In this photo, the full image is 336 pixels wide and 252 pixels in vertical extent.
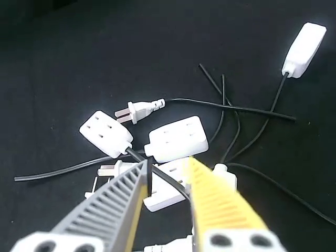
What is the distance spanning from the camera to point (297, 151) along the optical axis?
20.4 centimetres

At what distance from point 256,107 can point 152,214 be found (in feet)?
0.45

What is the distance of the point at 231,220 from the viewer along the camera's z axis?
0.08m

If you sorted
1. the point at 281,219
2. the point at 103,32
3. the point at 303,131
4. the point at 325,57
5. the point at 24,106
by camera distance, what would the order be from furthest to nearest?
1. the point at 103,32
2. the point at 24,106
3. the point at 325,57
4. the point at 303,131
5. the point at 281,219

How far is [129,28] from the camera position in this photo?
0.32m

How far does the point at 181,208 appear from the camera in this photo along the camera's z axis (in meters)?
0.20

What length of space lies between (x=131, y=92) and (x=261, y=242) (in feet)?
0.70

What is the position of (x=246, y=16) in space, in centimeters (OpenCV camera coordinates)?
(10.2, -12.9, 29.2)

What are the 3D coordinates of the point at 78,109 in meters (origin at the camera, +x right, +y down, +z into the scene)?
(-0.093, -0.015, 0.265)

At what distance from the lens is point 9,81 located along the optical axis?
1.005 feet

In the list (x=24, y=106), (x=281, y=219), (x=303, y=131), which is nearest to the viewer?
(x=281, y=219)

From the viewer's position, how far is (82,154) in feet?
0.77

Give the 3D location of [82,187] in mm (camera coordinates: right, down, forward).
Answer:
(-73, 59, 219)

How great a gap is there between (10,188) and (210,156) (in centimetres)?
19.4

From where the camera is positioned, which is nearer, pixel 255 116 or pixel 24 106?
pixel 255 116

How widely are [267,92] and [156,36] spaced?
152 millimetres

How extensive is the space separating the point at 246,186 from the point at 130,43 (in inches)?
8.51

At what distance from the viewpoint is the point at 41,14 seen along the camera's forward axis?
36.8 centimetres

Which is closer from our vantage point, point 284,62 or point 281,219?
point 281,219

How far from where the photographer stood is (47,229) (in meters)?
0.21

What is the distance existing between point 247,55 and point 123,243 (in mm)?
239

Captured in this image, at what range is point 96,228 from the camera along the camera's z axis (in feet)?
0.26

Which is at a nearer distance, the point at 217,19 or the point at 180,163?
the point at 180,163
